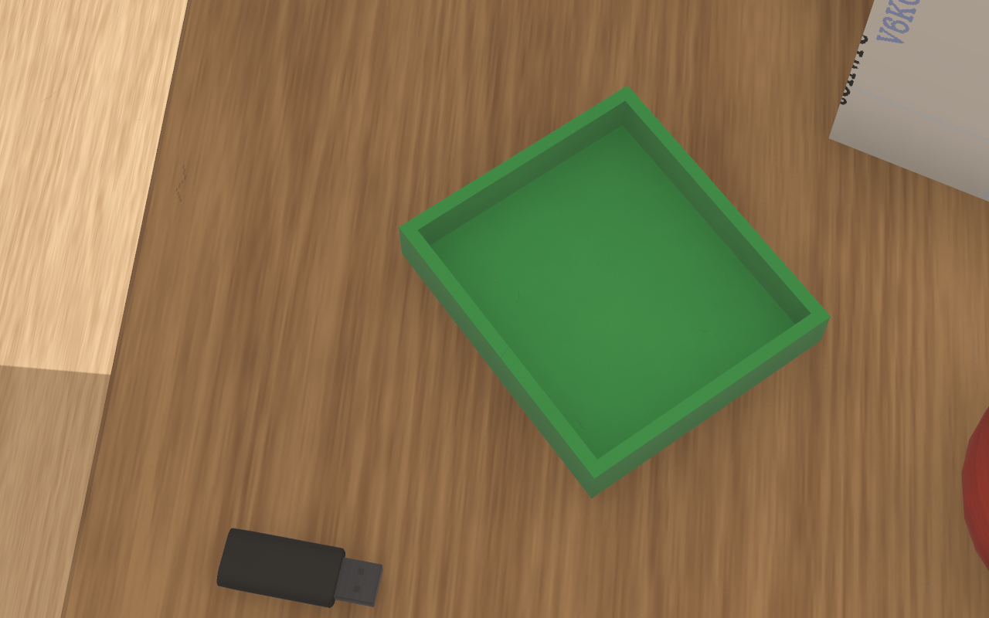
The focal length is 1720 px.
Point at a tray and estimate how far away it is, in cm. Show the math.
Location: (612, 288)
Edge pixels: (515, 154), (715, 412)
Span in the image = √((715 − 515)² + (412 − 154)²) = 326 px
Actual span ≈ 10.4 cm
Distance from the camera = focal length × actual span / span in the image = 1720 × 10.4 / 326 = 54.9 cm
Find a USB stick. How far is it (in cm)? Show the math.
Location: (296, 570)
Edge pixels: (222, 556), (378, 586)
Span in the image = √((378 − 222)² + (586 − 556)²) = 159 px
Actual span ≈ 4.7 cm
Distance from the camera = focal length × actual span / span in the image = 1720 × 4.7 / 159 = 50.8 cm
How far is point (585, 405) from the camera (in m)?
0.531
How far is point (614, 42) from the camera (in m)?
0.591
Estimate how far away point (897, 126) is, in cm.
55.1
